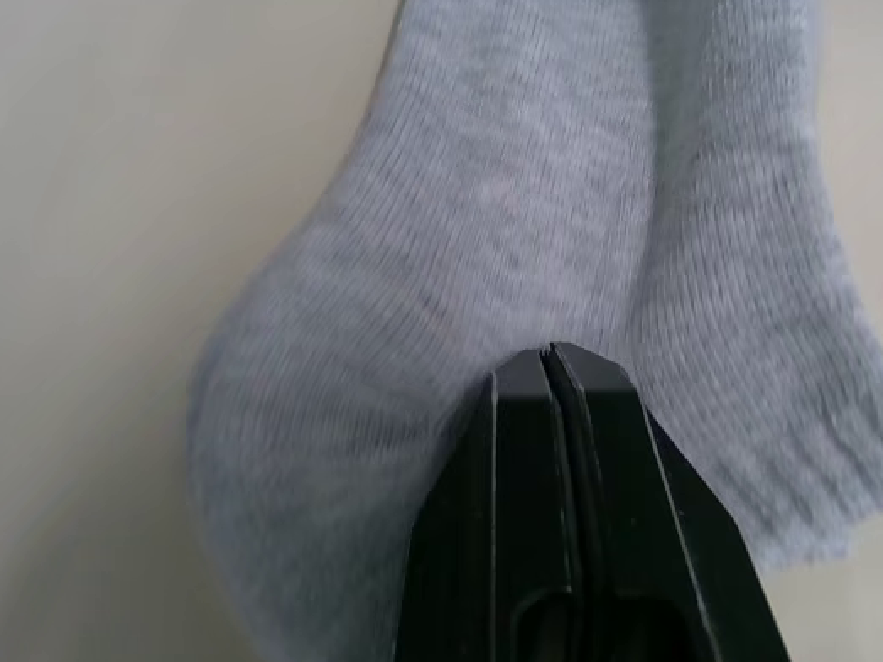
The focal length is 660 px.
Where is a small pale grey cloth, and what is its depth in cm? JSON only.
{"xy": [583, 166], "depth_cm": 10.9}
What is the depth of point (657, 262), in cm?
9.8
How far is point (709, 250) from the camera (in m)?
0.095
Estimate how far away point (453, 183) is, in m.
0.103
